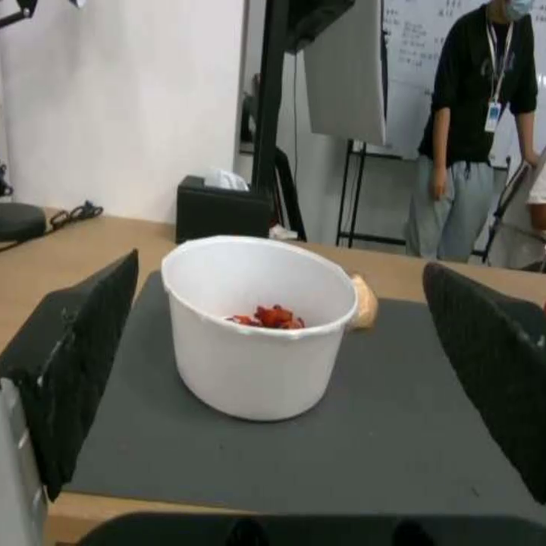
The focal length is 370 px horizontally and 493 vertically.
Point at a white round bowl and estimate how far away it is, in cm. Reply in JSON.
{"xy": [257, 374], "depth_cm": 35.4}
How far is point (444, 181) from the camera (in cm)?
210.7
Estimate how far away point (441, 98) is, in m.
2.066
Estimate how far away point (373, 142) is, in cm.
183.4
